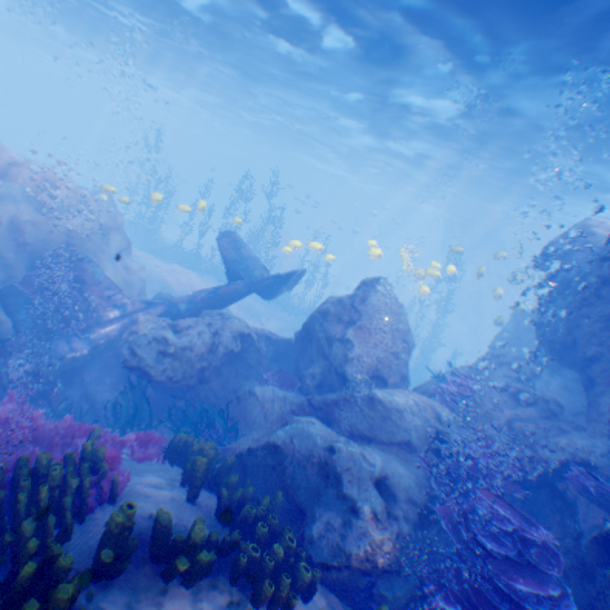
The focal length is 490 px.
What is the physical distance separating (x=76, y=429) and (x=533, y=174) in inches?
1056

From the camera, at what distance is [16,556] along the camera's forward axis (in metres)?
4.97

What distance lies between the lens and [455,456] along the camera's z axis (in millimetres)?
9559

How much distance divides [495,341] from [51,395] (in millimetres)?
14765

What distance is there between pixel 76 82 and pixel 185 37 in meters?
54.8

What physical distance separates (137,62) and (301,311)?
2369 cm

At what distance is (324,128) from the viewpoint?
35659 millimetres

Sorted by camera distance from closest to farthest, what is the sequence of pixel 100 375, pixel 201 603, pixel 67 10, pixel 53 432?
pixel 201 603 < pixel 53 432 < pixel 100 375 < pixel 67 10

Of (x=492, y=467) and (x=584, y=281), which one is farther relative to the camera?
(x=584, y=281)

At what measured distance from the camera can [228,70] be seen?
93.0 feet

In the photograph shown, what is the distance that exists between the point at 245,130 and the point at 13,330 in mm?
44520

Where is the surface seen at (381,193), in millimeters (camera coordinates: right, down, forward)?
(9852, -14999, 64371)

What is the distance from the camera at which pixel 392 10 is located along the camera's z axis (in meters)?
14.2

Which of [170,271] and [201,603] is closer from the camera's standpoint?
[201,603]

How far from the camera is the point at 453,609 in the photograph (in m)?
6.42

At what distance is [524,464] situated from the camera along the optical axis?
9.50 meters

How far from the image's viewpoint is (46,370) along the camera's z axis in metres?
11.8

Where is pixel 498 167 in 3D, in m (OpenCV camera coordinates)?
(11.12, -8.15, 28.68)

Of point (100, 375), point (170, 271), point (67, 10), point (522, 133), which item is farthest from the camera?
point (67, 10)

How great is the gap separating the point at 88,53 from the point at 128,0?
22.3 m

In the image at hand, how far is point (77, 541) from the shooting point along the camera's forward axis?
222 inches

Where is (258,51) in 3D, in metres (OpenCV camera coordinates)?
(-2.33, -12.50, 22.71)

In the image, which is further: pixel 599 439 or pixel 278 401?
pixel 278 401
